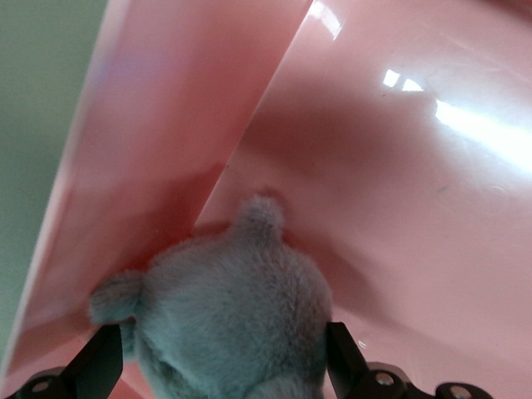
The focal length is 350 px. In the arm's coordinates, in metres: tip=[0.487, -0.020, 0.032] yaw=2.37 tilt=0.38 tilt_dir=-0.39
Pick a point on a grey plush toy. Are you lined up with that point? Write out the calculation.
Grey plush toy: at (222, 331)
Going straight down, the gripper lands at: (224, 329)
Gap right in the image: about 0.012 m
Gap up in the image: about 0.020 m
Image right, in the arm's axes = (cos(yaw), sin(yaw)) = (cos(2.37), sin(2.37)) = (-0.717, 0.697)
Image up, in the arm's axes = (-sin(yaw), cos(yaw)) = (-0.697, -0.717)
Move = gap right * image right + gap up * image up = 0.012 * (-0.717, 0.697) + 0.020 * (-0.697, -0.717) = (-0.023, -0.006) m
New position = tip + move = (0.487, -0.020) + (-0.023, -0.006) = (0.464, -0.026) m
Length of the move = sqrt((-0.023)^2 + (-0.006)^2) = 0.024 m
Lined up (within 0.02 m)? 0.024 >= 0.02, so no
